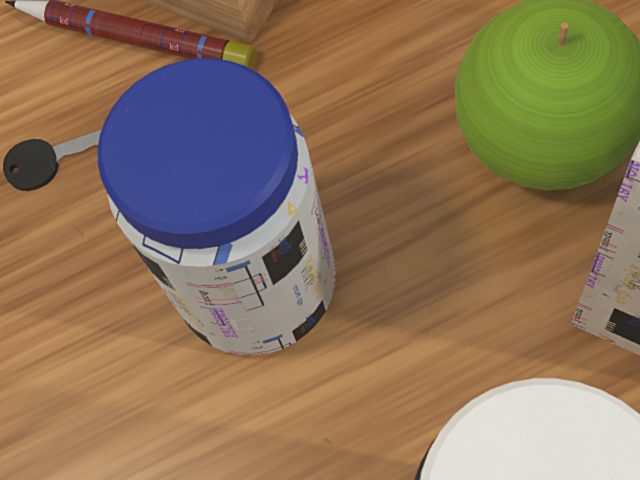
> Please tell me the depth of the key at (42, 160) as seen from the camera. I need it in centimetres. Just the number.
42.7
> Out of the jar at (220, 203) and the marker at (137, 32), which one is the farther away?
marker
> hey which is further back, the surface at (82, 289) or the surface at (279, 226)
surface at (82, 289)
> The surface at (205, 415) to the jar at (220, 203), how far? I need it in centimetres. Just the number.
12.1
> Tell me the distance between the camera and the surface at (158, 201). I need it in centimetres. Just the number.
28.8
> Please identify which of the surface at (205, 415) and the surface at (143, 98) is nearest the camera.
surface at (143, 98)
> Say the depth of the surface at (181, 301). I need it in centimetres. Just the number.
34.0
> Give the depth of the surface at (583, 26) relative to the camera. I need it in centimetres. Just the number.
35.4
